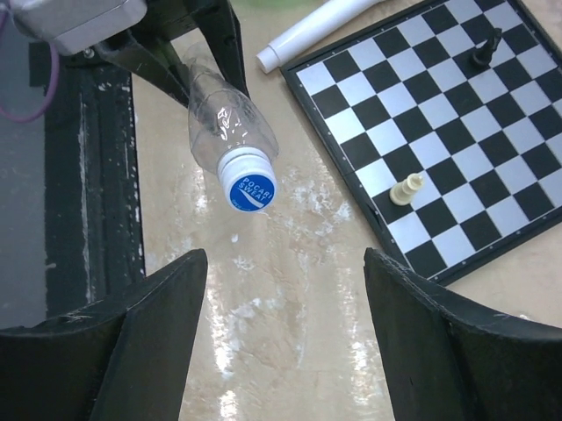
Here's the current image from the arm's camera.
In terms of the image's left and right, which way does the chessboard at x=395, y=96 go to reach the bottle?
(A) right (B) left
(B) left
Please say whether the white cap at x=247, y=177 appears left or right of the chessboard at x=395, y=96 in the photo.
(A) right (B) left
(B) left
hey, quick one: if someone slid the white cap at x=247, y=177 over to the chessboard at x=395, y=96, would it be getting closer to the camera or farther from it?
(A) closer (B) farther
(B) farther
Considering only the image's vertical axis, to reach the white cap at x=247, y=177, which way does the chessboard at x=395, y=96 need to move?
(A) up (B) down
(B) down
As the image shows it, is the white cylinder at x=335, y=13 left or right of the bottle?
(A) left (B) right
(B) right
Quick one: is the white cylinder farther from the lens than the bottle, or closer?
(A) farther (B) closer
(A) farther
Looking at the frame, which way is the bottle from the white cylinder, up or down?
(A) up (B) down
(B) down
